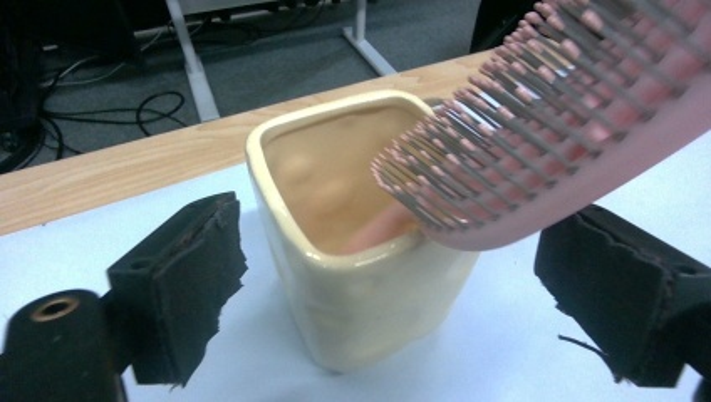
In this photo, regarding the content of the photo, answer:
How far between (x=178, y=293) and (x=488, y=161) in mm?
66

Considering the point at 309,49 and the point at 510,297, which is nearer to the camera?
the point at 510,297

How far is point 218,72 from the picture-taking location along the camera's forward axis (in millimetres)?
1548

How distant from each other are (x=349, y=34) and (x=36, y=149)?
132.2cm

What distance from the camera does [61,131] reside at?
1262 millimetres

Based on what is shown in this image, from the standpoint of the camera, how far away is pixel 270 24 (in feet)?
6.029

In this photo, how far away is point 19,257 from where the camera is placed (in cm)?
23.5

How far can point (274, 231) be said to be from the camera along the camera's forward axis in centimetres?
13.3

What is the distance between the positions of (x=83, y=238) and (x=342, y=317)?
214 millimetres

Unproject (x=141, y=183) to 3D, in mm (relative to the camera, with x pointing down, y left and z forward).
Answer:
(-15, 181, 306)

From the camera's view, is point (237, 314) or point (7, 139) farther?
point (7, 139)

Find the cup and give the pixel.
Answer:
[352,252]

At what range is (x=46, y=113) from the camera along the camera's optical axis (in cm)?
131.9

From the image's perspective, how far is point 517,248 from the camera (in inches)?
9.72

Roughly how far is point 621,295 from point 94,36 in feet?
5.591

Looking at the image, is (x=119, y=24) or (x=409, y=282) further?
(x=119, y=24)

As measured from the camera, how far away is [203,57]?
162.6 centimetres

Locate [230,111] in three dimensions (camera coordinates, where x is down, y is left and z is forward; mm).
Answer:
(-340, 471, 1368)
